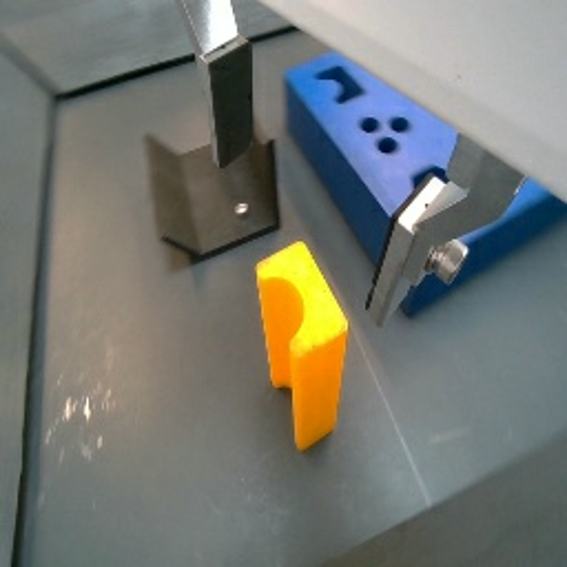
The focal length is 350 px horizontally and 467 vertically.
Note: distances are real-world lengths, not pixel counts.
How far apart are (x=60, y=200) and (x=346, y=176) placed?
0.997ft

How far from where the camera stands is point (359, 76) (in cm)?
35.1

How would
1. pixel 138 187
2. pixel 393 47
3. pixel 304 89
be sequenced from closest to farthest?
pixel 393 47 → pixel 304 89 → pixel 138 187

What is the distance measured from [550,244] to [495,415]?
0.14 meters

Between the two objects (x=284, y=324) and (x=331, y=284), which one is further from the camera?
(x=331, y=284)

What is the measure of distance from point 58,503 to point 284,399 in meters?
0.16

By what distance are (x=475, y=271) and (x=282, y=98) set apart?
0.896 feet

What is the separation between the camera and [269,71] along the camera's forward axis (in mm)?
464

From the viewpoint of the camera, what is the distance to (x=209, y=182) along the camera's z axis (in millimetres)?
358

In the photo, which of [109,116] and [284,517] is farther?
[109,116]

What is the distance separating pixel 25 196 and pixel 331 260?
31.3 centimetres

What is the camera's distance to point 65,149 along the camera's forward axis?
1.370 ft

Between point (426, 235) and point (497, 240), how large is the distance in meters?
0.21

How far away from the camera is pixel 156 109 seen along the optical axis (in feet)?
1.45

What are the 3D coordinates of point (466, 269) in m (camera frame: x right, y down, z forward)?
(0.149, -0.010, 0.271)

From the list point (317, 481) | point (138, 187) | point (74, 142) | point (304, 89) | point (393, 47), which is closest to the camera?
point (393, 47)

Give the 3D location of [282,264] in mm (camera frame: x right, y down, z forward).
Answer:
(3, -8, 181)

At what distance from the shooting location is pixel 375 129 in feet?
1.06

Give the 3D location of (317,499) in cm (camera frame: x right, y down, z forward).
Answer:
(2.6, 10.2, 22.0)

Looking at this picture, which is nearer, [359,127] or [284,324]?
[284,324]

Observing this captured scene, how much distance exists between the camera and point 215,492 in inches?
8.92

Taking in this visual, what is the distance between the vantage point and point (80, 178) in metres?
0.39

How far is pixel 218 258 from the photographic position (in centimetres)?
31.9
